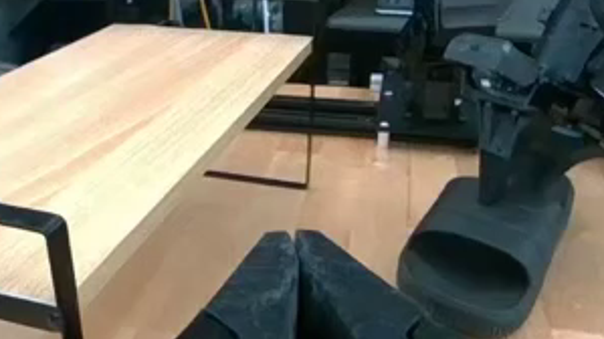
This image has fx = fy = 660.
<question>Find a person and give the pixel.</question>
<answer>no person in this image</answer>
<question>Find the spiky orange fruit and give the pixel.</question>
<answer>no spiky orange fruit in view</answer>
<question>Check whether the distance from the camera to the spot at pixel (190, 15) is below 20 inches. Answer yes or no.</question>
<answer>no</answer>
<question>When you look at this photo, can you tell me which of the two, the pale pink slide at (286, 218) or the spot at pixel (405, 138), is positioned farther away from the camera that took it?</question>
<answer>pale pink slide not found</answer>
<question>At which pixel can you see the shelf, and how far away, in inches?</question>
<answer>(47, 142), 14.3 inches</answer>
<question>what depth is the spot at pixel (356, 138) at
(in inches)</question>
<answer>approximately 29.5 inches</answer>
